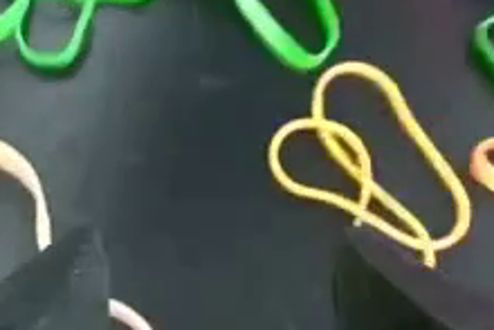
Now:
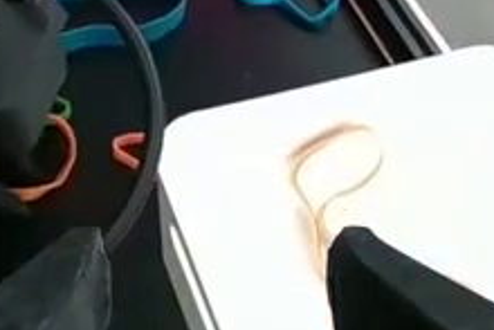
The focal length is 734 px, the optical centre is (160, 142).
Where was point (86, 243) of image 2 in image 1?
on the gripper
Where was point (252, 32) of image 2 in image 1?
out of view
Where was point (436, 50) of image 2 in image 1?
out of view
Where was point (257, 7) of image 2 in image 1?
out of view
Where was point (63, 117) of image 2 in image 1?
out of view
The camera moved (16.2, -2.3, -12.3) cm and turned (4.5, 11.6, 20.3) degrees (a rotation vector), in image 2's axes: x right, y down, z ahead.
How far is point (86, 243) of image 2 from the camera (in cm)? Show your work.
Same point in image 1: it moves with the camera, so can't triangulate
Estimated depth ≈ 9.6 cm
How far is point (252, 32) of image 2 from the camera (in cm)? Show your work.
Same point in image 1: out of view, so can't triangulate
Estimated depth ≈ 46.2 cm
